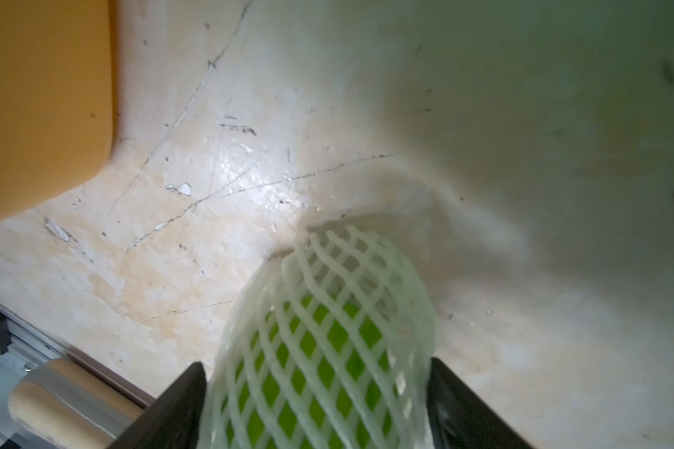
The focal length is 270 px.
The yellow tub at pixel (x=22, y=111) sits 0.082 metres from the camera.
Aligning the claw with the yellow tub in the end effector's frame takes 0.091 metres to the left and 0.082 metres up.
